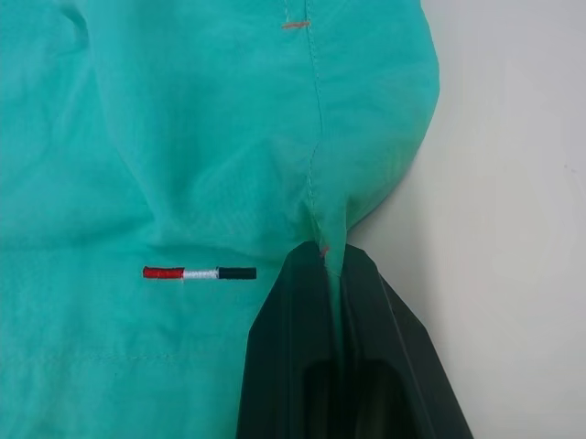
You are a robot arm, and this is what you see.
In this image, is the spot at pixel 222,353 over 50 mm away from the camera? Yes
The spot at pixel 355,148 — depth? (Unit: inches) I'd estimate 3.9 in.
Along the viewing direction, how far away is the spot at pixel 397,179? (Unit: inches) Looks like 4.0 in.
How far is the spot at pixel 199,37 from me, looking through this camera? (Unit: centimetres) Somewhere near 12.4 cm.
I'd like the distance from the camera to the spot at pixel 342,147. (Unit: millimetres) Maybe 100 mm.
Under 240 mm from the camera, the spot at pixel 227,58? Yes
